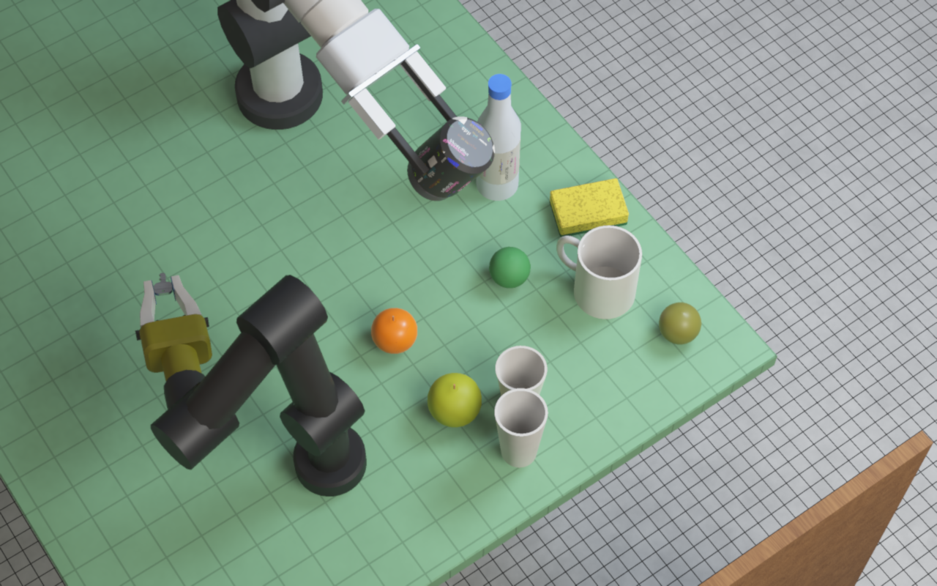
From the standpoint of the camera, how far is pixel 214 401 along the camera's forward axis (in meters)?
1.922

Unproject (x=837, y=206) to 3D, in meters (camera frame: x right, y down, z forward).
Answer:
(0.697, -0.162, 3.164)

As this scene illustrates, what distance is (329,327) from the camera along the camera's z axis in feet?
7.446

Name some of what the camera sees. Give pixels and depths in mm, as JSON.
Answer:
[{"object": "key", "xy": [162, 286], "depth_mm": 2163}]

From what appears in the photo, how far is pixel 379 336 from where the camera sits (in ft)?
7.252

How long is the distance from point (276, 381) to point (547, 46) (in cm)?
135.2

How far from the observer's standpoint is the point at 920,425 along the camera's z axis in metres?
2.931

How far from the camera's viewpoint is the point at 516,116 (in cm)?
225.6

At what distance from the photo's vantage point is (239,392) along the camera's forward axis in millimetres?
1917

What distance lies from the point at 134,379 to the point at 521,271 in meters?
0.536

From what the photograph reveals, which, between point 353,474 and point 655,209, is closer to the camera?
point 353,474

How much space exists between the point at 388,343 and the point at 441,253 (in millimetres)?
184

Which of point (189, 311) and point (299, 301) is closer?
point (299, 301)

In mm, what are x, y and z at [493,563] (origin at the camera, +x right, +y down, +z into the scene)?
(42, 452, 2802)

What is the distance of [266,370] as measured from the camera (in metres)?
1.911

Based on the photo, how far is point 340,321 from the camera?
227.4cm

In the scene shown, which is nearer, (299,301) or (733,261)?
(299,301)

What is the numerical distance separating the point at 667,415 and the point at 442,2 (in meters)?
0.763
